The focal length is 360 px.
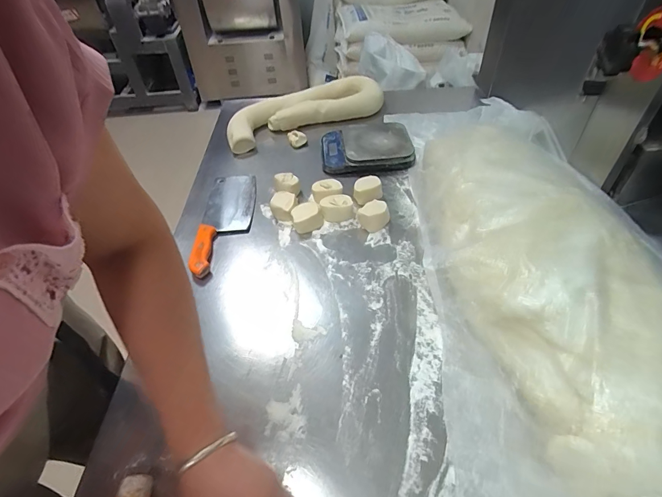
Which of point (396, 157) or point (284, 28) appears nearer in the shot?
point (396, 157)

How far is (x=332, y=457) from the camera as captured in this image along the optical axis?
1.345ft

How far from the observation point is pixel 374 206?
66.7 cm

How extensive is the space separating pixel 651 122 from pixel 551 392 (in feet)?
1.52

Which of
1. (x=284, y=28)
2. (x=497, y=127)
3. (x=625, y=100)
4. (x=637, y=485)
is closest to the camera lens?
(x=637, y=485)

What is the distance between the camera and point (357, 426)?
433 millimetres

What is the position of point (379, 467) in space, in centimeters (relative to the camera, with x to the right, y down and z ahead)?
(5.4, 24.0, 40.1)

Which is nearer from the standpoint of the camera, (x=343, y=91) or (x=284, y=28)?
(x=343, y=91)

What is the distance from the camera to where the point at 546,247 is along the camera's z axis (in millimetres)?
471

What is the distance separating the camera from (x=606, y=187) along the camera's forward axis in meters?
0.64

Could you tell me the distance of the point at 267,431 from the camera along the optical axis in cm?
43.0

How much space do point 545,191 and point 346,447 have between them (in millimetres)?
444

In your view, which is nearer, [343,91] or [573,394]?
[573,394]

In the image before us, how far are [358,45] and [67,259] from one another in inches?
83.87

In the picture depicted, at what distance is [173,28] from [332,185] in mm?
2351

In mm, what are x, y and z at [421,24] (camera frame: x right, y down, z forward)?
(583, -1442, 2346)

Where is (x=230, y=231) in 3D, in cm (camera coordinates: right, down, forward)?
(-18.5, -3.1, 67.4)

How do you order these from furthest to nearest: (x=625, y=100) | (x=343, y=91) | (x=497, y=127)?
(x=343, y=91)
(x=497, y=127)
(x=625, y=100)

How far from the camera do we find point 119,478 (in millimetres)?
404

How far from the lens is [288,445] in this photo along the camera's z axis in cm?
42.1

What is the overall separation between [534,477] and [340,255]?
387mm

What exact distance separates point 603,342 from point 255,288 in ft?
1.53

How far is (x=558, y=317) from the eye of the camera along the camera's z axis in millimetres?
418
